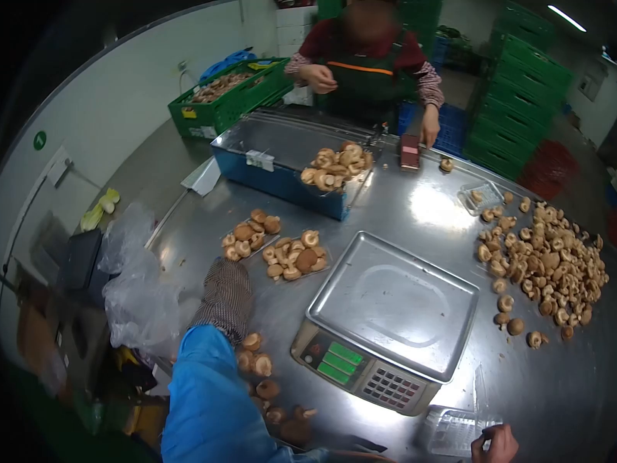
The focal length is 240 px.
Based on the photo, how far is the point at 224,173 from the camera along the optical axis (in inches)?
33.85

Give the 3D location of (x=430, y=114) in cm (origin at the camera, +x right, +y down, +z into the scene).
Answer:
(42.1, -43.0, 68.9)

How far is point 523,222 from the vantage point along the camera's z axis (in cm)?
61.7

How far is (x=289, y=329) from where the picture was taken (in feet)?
1.794

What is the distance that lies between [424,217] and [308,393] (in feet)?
2.015

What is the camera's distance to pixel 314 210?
0.726 meters

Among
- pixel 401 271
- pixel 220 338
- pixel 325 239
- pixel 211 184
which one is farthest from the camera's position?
pixel 211 184

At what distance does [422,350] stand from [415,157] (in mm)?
684

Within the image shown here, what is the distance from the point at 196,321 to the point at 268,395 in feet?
0.799

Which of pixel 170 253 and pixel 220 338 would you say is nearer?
pixel 220 338

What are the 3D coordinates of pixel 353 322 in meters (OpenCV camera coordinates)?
(0.086, 0.184, 0.444)

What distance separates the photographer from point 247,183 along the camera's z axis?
32.20 inches

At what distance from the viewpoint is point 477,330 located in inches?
18.42

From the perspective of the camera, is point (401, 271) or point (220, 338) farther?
point (401, 271)

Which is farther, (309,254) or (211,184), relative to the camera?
(211,184)

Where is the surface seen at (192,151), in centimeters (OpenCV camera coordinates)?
(-68.8, -45.8, 120.2)

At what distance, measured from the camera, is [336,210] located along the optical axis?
655 mm

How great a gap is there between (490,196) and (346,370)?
2.520 feet

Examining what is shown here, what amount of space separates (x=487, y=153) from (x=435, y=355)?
5.843 ft

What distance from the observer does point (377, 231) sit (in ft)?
2.274

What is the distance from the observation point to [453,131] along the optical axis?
5.533 ft

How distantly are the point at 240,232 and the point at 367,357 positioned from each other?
0.445 metres

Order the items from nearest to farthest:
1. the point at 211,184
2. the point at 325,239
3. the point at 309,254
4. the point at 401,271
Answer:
the point at 401,271
the point at 309,254
the point at 325,239
the point at 211,184
